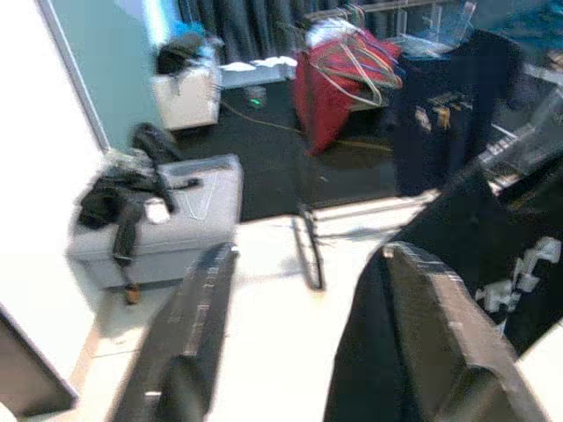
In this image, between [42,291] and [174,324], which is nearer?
[174,324]

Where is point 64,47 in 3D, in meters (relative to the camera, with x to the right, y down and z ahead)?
(-0.724, -0.534, 1.201)

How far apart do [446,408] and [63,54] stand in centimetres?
145.9

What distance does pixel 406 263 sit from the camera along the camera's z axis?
9.5 cm

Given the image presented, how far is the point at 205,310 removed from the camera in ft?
0.245

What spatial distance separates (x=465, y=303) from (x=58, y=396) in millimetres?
1156

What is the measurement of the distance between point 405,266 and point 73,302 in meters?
1.159

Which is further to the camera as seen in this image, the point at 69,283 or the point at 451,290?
the point at 69,283

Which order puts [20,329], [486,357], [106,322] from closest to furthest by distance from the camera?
[486,357]
[20,329]
[106,322]

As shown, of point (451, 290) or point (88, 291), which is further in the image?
point (88, 291)

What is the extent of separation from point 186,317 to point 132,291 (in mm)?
1156

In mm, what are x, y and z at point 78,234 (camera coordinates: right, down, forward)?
(-602, 76, 1066)

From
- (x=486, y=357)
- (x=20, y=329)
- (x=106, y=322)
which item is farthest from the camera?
(x=106, y=322)

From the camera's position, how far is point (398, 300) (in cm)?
10.1

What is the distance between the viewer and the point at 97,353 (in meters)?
1.081

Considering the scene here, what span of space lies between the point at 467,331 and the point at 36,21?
139.1 centimetres

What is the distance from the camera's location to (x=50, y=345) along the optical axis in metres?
0.924

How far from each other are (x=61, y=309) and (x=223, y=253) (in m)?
1.093

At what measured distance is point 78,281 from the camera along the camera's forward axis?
1073mm

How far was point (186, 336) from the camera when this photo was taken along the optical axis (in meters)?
0.069

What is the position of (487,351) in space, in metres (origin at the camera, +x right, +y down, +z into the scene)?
(0.039, 0.027, 0.068)

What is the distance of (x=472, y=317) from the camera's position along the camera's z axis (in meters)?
0.075

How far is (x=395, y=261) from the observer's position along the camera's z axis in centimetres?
10.3
